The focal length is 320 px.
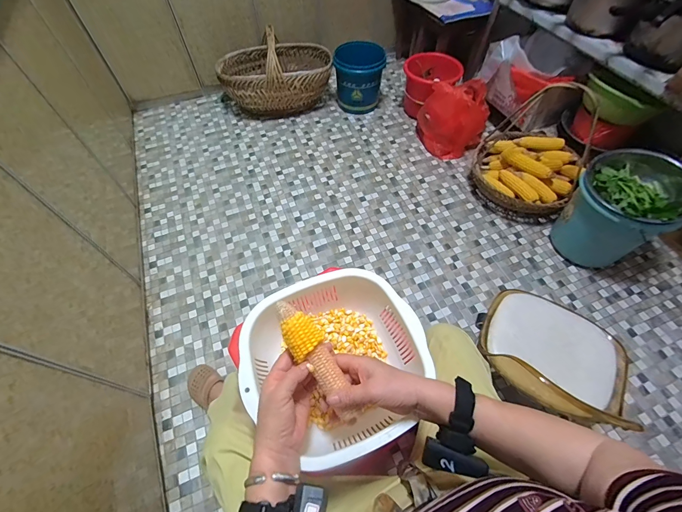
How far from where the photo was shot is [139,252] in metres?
1.217

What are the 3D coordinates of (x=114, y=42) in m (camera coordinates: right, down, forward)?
(-1.014, -0.956, 1.430)

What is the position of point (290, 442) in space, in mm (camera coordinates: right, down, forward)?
(-59, 221, 379)

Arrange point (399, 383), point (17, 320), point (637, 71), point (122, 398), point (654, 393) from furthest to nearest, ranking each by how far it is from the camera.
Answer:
point (637, 71) > point (654, 393) > point (122, 398) > point (17, 320) > point (399, 383)

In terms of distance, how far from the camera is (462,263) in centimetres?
123.1

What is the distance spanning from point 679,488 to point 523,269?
1.052 meters

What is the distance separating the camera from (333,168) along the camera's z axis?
1493 millimetres

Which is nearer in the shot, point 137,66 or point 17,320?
point 17,320

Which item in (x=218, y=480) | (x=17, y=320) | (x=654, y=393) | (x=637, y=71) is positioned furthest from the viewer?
(x=637, y=71)

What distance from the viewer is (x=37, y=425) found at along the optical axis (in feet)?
1.785

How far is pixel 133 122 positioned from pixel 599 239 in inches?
83.59

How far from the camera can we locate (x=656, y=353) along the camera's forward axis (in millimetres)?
1011

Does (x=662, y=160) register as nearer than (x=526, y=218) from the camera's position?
Yes

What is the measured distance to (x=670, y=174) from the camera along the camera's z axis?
104.0 centimetres

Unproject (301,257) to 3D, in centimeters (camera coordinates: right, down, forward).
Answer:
(-15.5, 0.4, 124.7)

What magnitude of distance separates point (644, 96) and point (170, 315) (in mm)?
1795

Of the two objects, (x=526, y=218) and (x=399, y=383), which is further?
(x=526, y=218)

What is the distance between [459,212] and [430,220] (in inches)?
5.28

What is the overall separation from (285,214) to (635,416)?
1.330 meters

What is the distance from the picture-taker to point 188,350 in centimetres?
106.0

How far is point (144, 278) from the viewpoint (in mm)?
1171

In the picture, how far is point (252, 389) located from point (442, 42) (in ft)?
6.018

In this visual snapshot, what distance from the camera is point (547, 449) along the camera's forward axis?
34.8 cm
